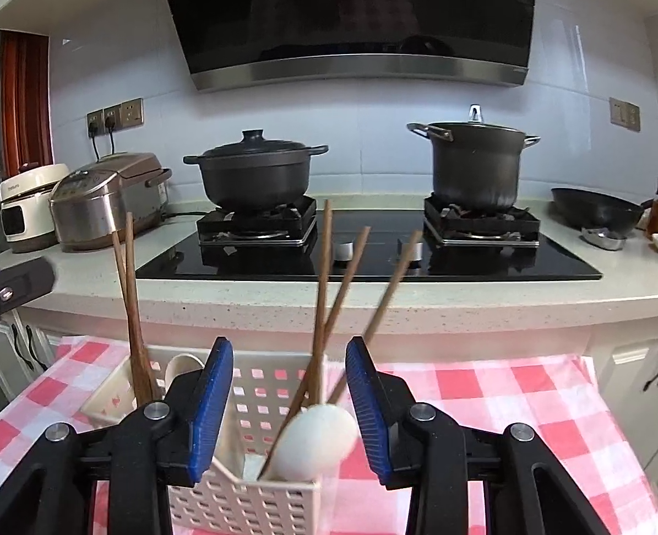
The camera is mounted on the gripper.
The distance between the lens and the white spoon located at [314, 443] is 6 in.
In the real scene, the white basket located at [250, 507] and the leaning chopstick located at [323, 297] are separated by 6 in, point to point.
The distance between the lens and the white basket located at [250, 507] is 7 in.
